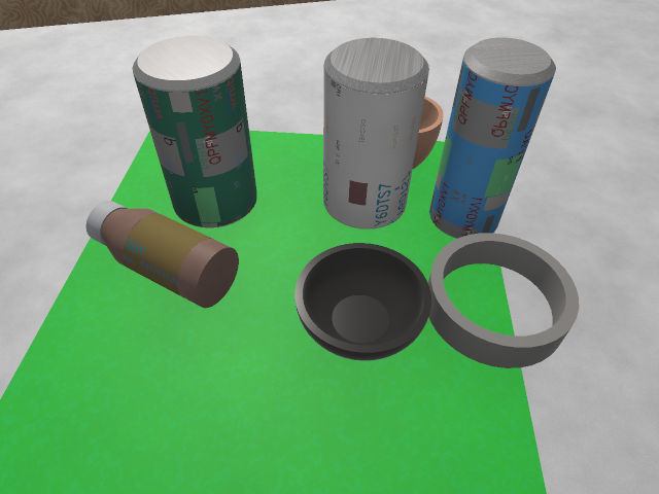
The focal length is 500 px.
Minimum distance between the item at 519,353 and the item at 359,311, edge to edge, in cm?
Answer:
0.5
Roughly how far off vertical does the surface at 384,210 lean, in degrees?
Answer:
0
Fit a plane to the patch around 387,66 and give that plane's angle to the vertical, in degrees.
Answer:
90
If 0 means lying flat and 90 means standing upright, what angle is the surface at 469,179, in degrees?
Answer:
90
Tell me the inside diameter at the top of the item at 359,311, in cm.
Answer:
7.3
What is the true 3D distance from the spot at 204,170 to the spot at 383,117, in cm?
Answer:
12.4
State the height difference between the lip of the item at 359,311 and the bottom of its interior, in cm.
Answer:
2.7
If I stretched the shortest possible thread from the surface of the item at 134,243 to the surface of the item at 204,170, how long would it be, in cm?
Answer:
1.8
